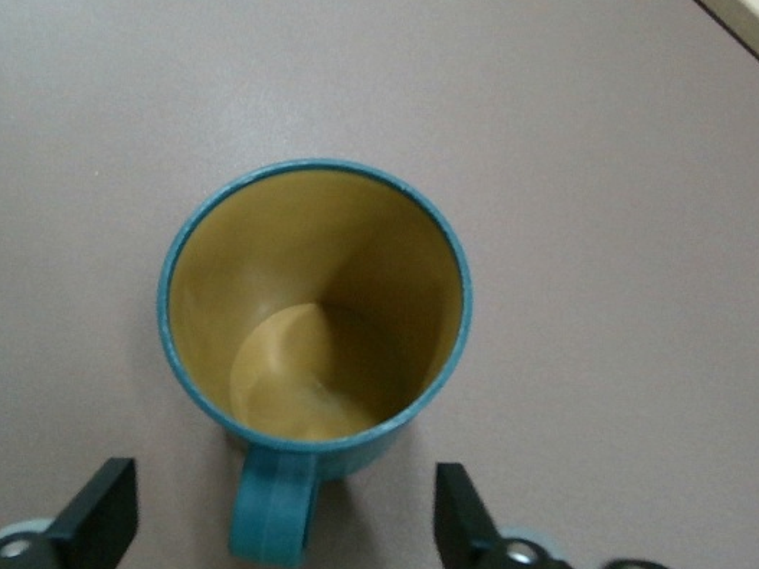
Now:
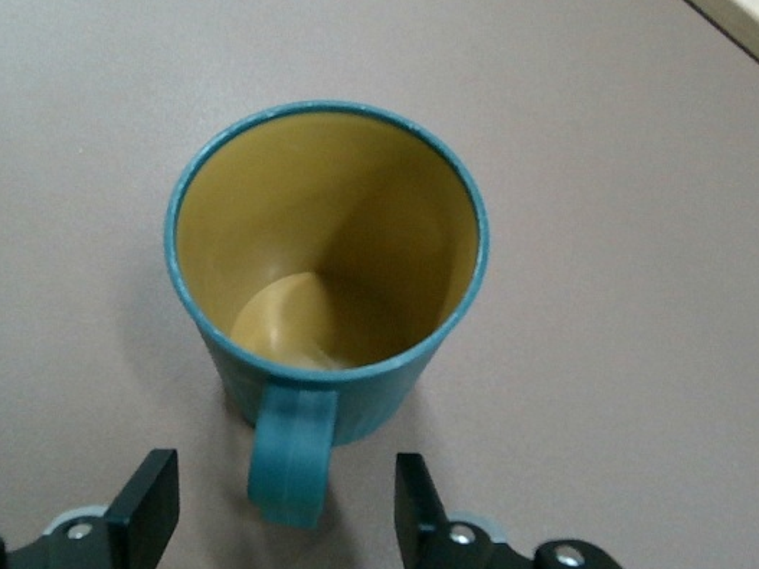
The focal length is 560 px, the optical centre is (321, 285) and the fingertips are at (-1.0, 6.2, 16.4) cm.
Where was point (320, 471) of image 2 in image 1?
[296, 530]
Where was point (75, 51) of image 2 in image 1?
[95, 70]
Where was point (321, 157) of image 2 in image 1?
[316, 208]
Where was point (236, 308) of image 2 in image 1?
[239, 341]
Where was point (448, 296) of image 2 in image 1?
[438, 347]
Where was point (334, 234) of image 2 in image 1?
[333, 272]
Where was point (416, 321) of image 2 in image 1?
[413, 361]
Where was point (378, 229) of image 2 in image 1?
[372, 271]
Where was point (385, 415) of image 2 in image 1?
[377, 453]
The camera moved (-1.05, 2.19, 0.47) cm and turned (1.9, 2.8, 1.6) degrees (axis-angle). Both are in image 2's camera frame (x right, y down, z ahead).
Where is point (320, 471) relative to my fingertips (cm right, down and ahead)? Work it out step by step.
Match in image 1: (296, 530)
Lens distortion: small
Corrected for the turn = (296, 530) rotated by (-1.9, -2.8, -1.6) degrees = (275, 554)
Disparity in y = 554 - 471 = 83 px
Pixels from centre = 554 - 285 = 269 px
Depth = (focal length * move down - pixels from centre * move ahead) / disparity = (560 * 2.19 - 269 * 0.47) / 83 = (1226.4 - 126.43) / 83 = 1099.97 / 83 = 13.3 cm
Right of the camera = (x - centre x) * depth / focal length = (320 - 321) * 13.3 / 560 = 0.0 cm
Down from the camera = (y - centre y) * depth / focal length = (471 - 285) * 13.3 / 560 = 4.4 cm
From the fingertips = (right, down, depth) - fingertips = (0.0, 4.4, 13.3) - (-1.0, 6.2, 16.4) = (1.0, -1.8, -3.1) cm
Would closing now pinch that exact spot? no
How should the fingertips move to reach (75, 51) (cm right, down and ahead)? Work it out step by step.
Match in image 1: (95, 70)
Lens distortion: small
Corrected for the turn = (95, 70) rotated by (-1.9, -2.8, -1.6) degrees = (60, 94)
Disparity in y = 94 - 51 = 43 px
Pixels from centre = 94 - 285 = -191 px
Depth = (focal length * move down - pixels from centre * move ahead) / disparity = (560 * 2.19 - (-191) * 0.47) / 43 = (1226.4 - (-89.77)) / 43 = 1316.17 / 43 = 30.6 cm
Right of the camera: about -13.6 cm
Down from the camera: about -13.0 cm
From the fingertips = (right, down, depth) - fingertips = (-13.6, -13.0, 30.6) - (-1.0, 6.2, 16.4) = (-12.6, -19.2, 14.2) cm
Would closing now pinch that exact spot? no
